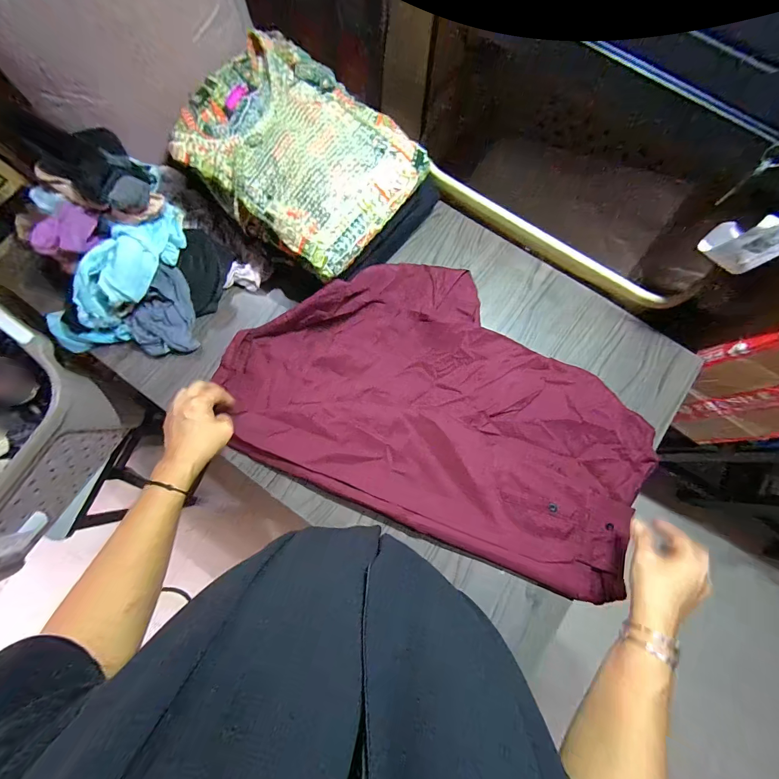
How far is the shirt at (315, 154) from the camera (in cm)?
47.2
